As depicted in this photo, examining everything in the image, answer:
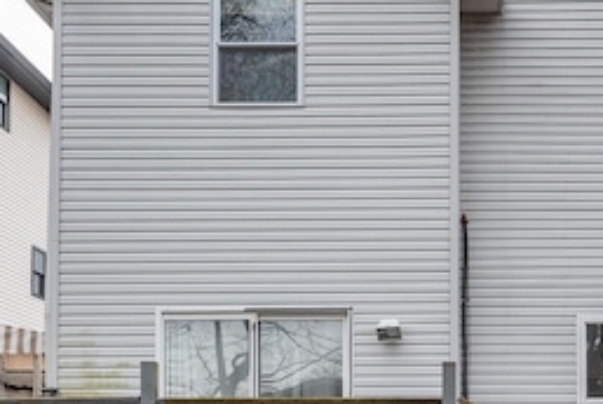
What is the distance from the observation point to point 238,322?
39.5ft

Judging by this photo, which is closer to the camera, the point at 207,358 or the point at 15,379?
the point at 207,358

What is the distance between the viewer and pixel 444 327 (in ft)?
38.7

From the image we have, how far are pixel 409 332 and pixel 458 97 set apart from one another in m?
2.20

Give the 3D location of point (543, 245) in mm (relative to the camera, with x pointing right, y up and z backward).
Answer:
(2299, -416, -13017)

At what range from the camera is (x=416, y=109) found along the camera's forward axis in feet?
39.4

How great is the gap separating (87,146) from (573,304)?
15.4ft

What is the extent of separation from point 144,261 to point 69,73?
5.84 ft

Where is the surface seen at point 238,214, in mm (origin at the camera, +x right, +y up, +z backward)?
(-545, -110, -12118)

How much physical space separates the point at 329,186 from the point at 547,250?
7.83 feet

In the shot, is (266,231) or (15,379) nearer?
(266,231)

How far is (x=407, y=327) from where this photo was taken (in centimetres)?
1183

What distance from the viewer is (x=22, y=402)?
9.54 meters

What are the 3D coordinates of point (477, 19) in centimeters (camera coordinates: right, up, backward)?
(171, 177, -1331)

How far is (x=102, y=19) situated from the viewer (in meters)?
12.4

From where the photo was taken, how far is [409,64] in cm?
1205

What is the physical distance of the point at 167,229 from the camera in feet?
39.9

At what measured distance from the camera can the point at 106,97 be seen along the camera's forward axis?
40.3 feet

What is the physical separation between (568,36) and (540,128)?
0.95 meters

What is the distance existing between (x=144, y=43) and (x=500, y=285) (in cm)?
400
